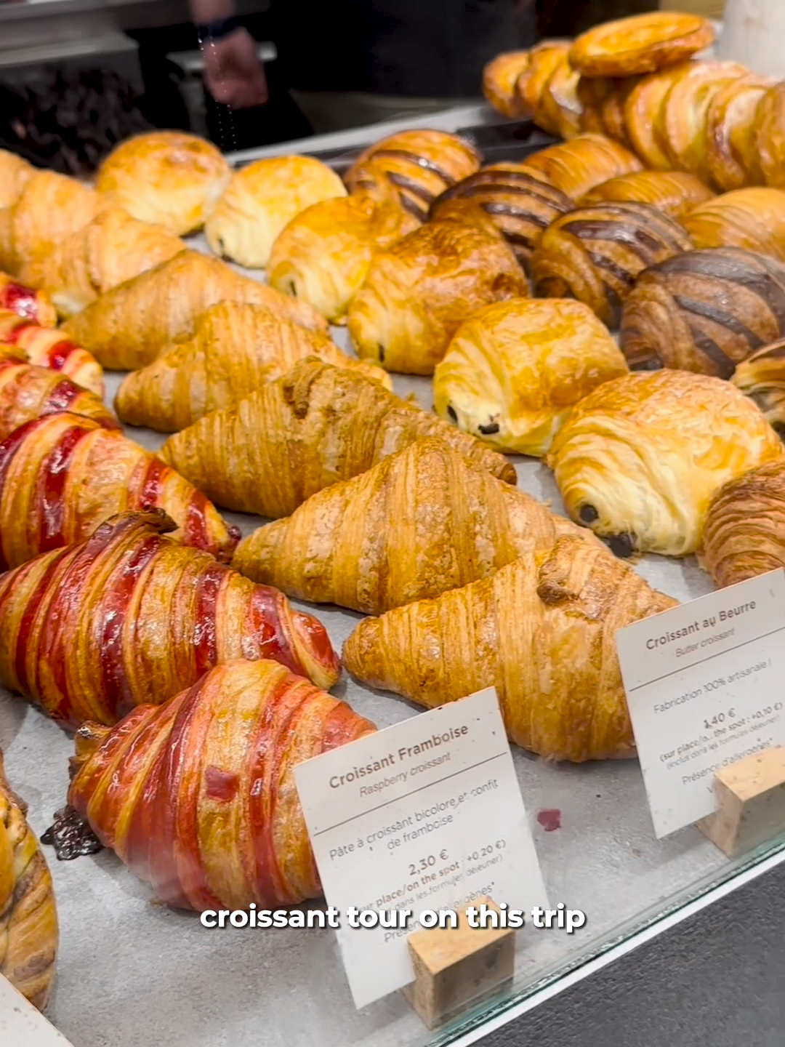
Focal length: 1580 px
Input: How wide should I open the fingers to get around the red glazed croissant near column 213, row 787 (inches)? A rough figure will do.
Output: 3
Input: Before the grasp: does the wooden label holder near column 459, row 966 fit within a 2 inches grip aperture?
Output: yes
